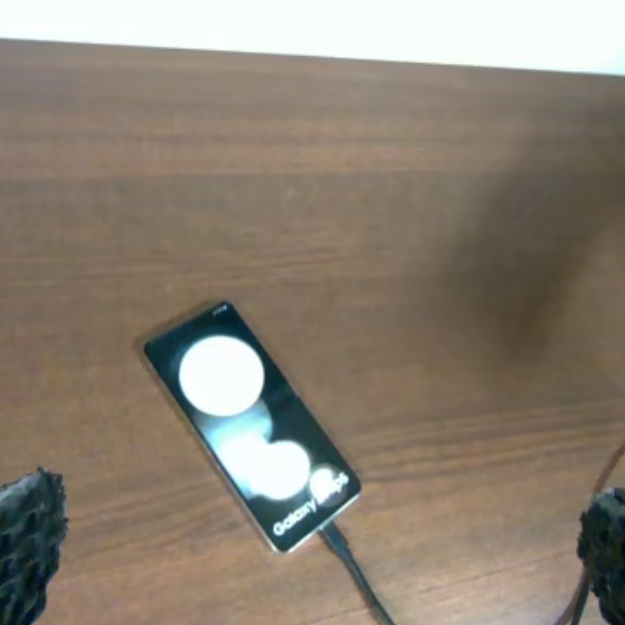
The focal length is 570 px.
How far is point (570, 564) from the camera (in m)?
0.398
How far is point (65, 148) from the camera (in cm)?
43.9
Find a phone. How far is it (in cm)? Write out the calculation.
Pixel: (286, 469)
Edges: (184, 323), (323, 523)
Span in pixels = √((323 - 184)² + (523 - 323)²) = 244 px
Physical span ≈ 16.3 cm
Distance = focal length × physical span / span in pixels = 570 × 16.3 / 244 = 38.1 cm
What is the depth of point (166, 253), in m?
0.422
